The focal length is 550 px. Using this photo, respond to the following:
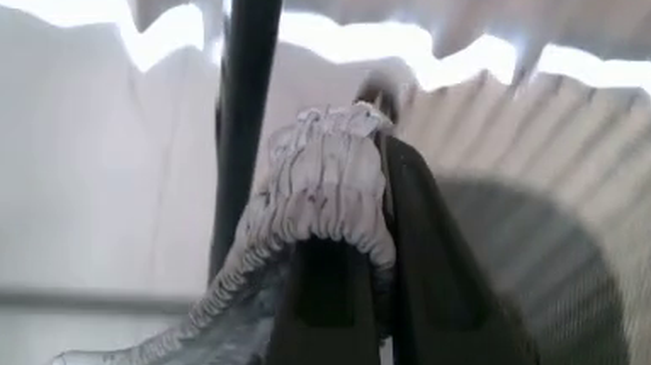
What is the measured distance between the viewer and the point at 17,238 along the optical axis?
2.627ft

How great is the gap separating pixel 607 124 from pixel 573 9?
2.304 ft

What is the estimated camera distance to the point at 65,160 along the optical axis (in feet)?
2.91

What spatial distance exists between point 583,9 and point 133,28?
90.3 cm

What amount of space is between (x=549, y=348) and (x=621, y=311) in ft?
0.41

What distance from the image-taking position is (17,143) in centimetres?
88.2

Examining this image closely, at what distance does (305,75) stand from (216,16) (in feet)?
0.67

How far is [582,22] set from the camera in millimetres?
1152

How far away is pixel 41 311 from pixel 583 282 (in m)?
0.68

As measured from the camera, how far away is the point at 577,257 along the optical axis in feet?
2.00

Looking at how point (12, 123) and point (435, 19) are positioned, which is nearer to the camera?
point (12, 123)

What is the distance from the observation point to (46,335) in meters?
0.72

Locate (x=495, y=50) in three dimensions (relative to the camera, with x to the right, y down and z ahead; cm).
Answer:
(36.8, -28.7, 118.9)

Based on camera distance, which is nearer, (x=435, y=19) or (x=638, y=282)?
(x=638, y=282)

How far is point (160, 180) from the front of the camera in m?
0.91

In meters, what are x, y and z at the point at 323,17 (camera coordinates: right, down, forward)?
(-0.004, -0.335, 1.113)

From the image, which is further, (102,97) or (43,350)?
(102,97)

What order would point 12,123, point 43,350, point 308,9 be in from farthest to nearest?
point 308,9 → point 12,123 → point 43,350

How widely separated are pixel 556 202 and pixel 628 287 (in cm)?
10.9

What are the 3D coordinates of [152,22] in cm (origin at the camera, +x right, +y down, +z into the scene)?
(-33.1, -30.4, 103.6)

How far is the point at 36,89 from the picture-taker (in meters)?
0.94

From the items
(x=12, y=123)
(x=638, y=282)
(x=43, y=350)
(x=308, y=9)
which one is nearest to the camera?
(x=638, y=282)

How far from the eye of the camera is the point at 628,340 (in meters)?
0.52
